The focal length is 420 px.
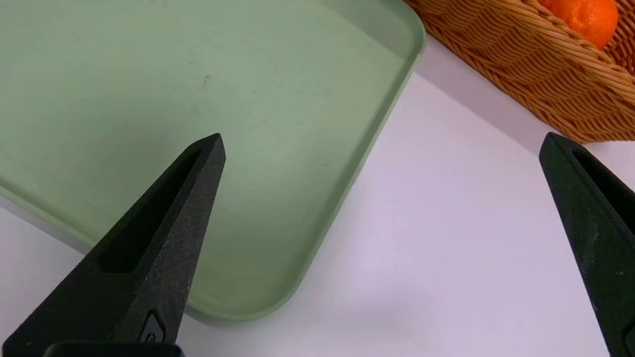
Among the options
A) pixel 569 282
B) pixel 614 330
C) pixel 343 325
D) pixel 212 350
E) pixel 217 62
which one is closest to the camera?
pixel 614 330

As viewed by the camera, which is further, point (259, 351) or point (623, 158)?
point (623, 158)

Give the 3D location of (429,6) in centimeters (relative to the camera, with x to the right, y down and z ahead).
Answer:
(8.6, -13.3, 30.9)

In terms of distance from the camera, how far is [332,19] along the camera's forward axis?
30.7 cm

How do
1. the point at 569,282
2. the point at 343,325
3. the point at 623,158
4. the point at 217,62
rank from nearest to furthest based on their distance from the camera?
the point at 343,325 → the point at 217,62 → the point at 569,282 → the point at 623,158

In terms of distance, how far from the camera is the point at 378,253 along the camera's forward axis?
0.825 ft

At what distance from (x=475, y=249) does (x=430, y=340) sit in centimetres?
6.9

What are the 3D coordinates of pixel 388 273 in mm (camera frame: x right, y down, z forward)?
(43, 57, 249)

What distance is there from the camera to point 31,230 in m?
0.202

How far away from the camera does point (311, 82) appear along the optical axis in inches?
11.03

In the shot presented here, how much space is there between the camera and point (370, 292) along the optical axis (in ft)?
0.791

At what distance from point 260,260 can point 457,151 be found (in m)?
0.165

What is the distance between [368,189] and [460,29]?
15.3 centimetres

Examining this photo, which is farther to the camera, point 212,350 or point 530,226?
point 530,226

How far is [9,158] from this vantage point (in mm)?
208

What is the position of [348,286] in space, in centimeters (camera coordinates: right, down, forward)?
(1.8, 6.1, 23.9)

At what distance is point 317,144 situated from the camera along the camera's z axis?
0.264 m

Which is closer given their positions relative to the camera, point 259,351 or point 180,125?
point 259,351

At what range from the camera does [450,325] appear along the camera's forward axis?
249 millimetres

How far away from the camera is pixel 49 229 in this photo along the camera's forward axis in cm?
20.4

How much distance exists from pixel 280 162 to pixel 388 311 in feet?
0.353

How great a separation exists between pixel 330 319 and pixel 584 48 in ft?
0.750

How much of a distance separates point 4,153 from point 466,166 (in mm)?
275
